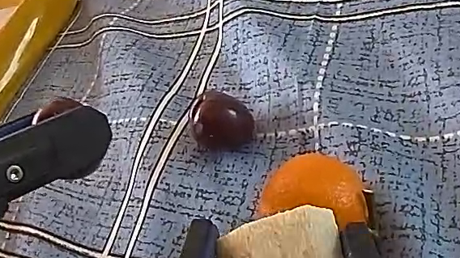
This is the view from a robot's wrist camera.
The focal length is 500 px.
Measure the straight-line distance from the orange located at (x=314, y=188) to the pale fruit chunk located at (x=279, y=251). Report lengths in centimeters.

About 3.9 centimeters, straight-line.

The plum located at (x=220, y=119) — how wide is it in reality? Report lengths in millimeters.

Maybe 27 millimeters.

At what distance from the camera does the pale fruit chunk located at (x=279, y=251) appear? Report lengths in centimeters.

Its depth is about 11.1 centimeters.

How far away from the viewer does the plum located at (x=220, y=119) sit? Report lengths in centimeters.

Depth: 20.1 centimeters.

